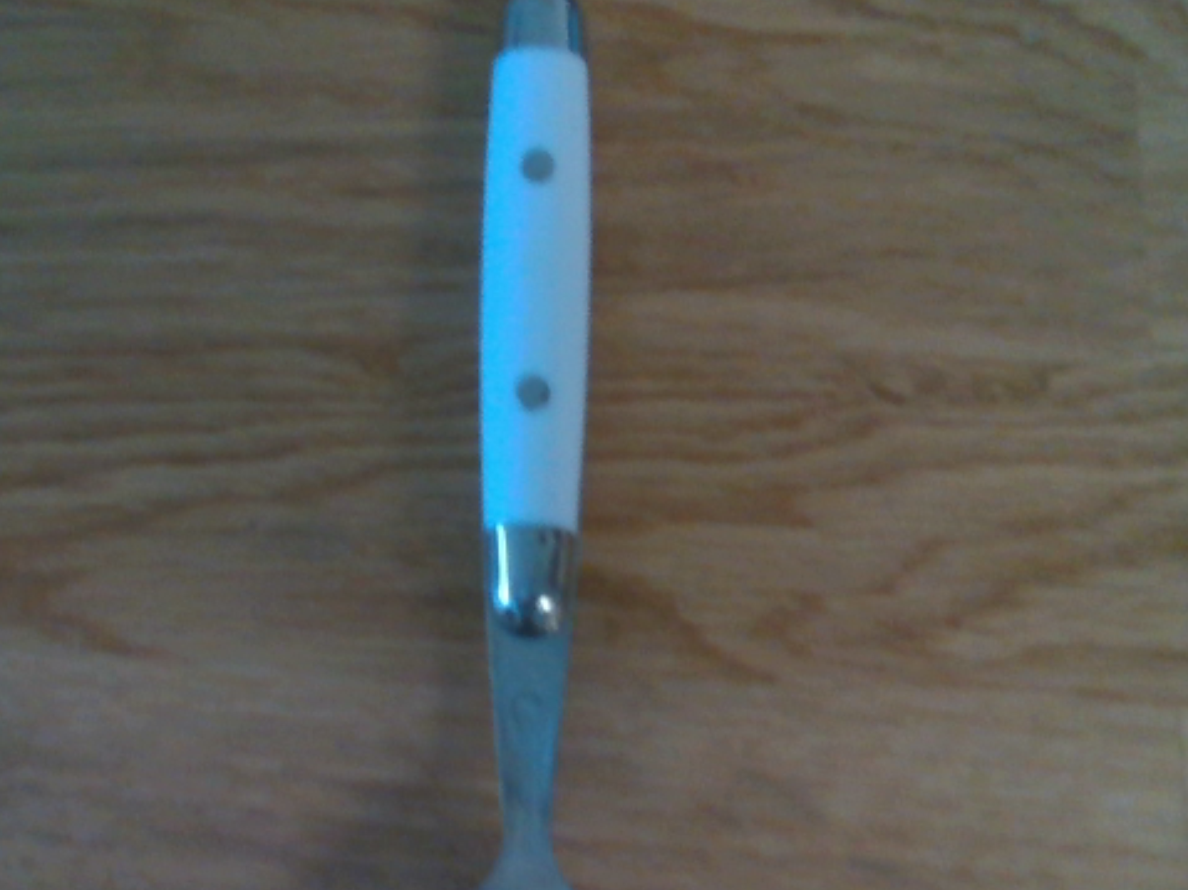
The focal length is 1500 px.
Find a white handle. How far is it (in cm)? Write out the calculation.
Location: (536, 145)
Edges: (530, 523), (540, 47)
Apparent size = sqrt((540 - 530)^2 + (523 - 47)^2) = 476 px
Actual size: about 7.3 cm
Distance = focal length * actual size / apparent size = 1500 * 7.3 / 476 = 23.0 cm
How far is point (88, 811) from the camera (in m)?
0.21
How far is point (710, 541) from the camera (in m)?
0.22
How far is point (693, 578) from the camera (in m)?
0.22
